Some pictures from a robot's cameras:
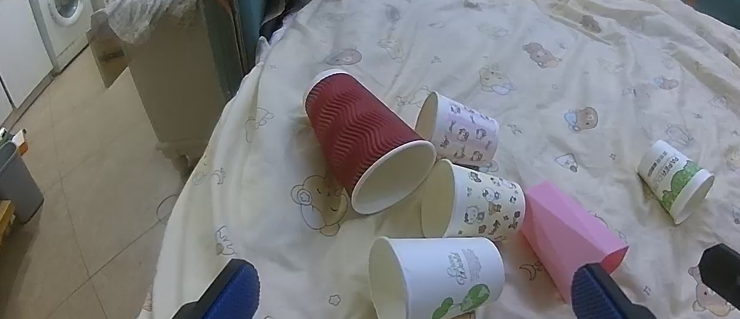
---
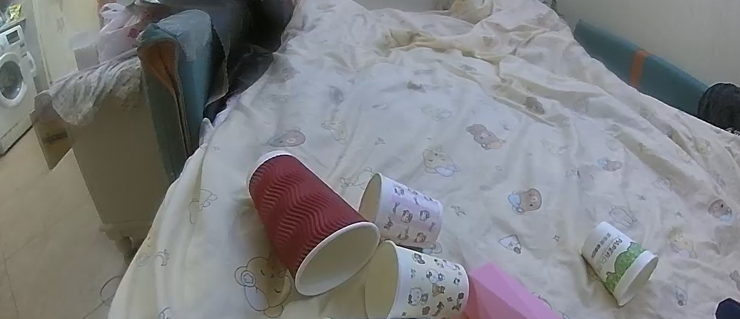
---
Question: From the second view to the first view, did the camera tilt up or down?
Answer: Down.

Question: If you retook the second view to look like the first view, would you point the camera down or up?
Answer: Down.

